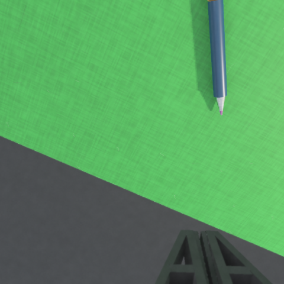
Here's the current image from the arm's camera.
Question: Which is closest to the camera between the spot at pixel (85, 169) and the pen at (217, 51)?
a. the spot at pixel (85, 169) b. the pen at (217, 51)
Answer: b.

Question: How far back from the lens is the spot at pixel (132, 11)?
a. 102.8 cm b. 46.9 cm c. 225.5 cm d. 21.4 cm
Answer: d.

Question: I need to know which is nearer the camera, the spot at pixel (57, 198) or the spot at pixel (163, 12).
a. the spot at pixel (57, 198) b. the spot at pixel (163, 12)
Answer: b.

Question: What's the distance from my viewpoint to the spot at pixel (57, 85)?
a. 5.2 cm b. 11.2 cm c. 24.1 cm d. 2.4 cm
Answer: c.

